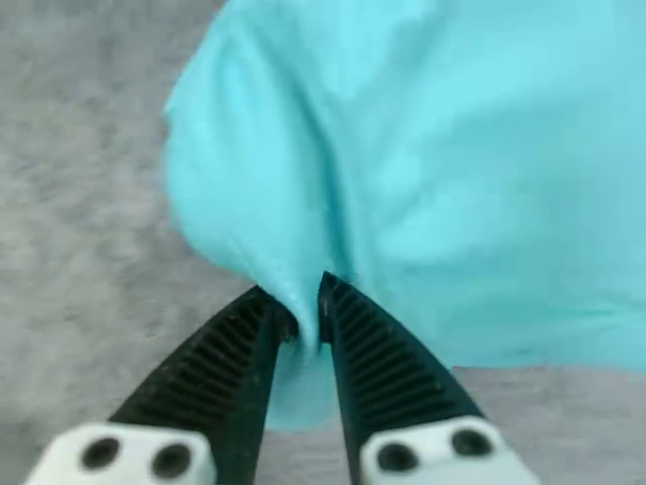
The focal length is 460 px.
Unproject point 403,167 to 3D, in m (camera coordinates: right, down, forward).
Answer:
(0.028, -0.022, 0.147)

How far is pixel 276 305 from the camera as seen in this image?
0.120 m

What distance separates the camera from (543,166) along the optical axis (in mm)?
151

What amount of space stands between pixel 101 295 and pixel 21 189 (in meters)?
0.044

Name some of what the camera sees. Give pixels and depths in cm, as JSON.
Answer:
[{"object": "turquoise shirt", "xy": [443, 152], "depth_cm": 14.6}]

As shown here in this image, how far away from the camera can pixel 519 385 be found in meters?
0.197

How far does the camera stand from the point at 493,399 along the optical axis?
0.199 meters

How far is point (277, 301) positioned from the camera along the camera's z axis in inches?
4.82

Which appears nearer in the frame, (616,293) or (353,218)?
(353,218)

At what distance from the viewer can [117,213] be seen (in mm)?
151

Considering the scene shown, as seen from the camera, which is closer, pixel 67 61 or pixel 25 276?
pixel 67 61

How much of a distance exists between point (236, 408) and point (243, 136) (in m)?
0.076

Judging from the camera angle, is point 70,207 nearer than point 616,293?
Yes

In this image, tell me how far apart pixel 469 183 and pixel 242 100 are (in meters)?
0.078

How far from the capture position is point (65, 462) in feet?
0.235

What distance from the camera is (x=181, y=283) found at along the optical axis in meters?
0.165

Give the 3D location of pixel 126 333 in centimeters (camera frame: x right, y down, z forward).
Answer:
(-7.2, 3.7, 17.3)

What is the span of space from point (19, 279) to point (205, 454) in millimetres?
123
